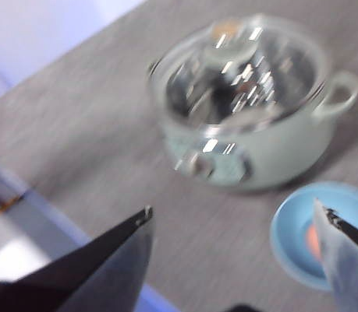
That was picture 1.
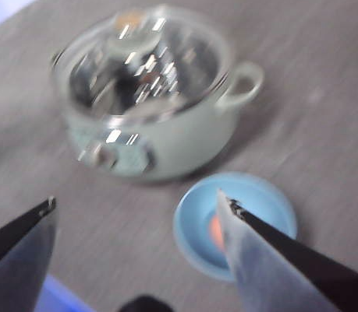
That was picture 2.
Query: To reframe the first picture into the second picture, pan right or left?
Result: Right.
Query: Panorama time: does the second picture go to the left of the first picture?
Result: No.
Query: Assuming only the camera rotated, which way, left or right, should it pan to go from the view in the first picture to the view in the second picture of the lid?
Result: Right.
